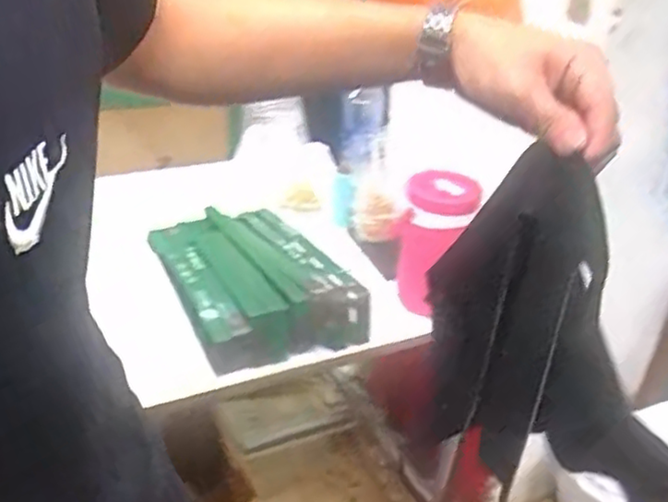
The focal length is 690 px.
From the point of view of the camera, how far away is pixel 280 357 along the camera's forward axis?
3.822 feet

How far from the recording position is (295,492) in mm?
1897

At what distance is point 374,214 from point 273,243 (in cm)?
23.9

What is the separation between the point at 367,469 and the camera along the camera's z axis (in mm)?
1910

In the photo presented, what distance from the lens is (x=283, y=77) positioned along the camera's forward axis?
1.607 feet

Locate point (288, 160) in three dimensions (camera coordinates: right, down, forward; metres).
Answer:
(-0.116, -0.231, 1.769)

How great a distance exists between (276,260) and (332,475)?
0.843 metres

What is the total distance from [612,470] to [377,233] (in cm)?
92.0

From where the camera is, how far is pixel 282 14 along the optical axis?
48.2 centimetres

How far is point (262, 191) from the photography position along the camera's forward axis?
1.791 meters

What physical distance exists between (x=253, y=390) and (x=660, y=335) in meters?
1.210

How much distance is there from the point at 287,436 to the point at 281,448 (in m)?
0.057

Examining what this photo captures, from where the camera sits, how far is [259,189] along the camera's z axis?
179.3 cm

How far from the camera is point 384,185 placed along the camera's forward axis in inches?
59.47

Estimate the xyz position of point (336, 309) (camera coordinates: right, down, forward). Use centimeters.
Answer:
(0.4, 10.5, 123.9)

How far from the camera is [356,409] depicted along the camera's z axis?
6.776 feet

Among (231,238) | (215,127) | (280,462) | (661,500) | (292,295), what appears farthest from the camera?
(280,462)

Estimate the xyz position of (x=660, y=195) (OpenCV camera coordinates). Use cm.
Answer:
(75.6, -12.9, 161.1)

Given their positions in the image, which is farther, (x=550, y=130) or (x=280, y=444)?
(x=280, y=444)

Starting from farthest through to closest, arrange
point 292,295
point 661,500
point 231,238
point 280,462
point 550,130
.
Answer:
point 280,462
point 231,238
point 292,295
point 661,500
point 550,130

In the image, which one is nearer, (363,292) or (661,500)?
(661,500)
